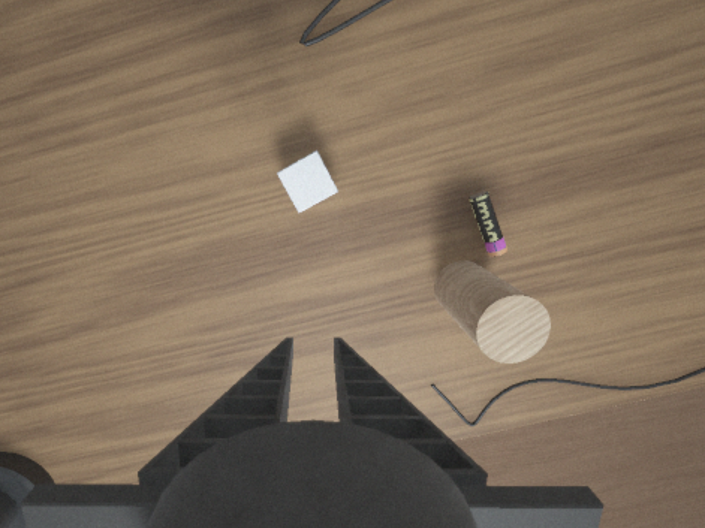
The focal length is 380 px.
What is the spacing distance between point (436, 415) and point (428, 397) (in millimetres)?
20

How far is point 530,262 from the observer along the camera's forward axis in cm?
33.3

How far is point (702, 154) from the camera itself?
0.325 meters

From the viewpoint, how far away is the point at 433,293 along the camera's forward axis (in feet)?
1.089

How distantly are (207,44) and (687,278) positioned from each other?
1.399 feet

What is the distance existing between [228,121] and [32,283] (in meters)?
0.214

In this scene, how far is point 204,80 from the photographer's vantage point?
0.896 ft

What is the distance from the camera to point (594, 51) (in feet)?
0.976

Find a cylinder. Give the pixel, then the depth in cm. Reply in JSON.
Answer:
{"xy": [493, 311], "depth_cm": 24.4}

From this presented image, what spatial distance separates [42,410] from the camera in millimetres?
324

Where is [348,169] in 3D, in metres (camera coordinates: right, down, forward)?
(-0.005, -0.073, 0.300)

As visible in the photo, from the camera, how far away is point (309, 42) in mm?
272

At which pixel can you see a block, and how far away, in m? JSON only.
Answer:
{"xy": [307, 181], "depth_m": 0.268}

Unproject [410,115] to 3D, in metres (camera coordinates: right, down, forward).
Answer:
(0.042, -0.111, 0.295)

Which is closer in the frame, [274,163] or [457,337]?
[274,163]

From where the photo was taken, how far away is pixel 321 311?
1.071 feet

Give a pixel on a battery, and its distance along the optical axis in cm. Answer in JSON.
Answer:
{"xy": [488, 223], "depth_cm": 30.7}

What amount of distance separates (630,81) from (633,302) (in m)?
0.177

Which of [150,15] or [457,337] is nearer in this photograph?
[150,15]
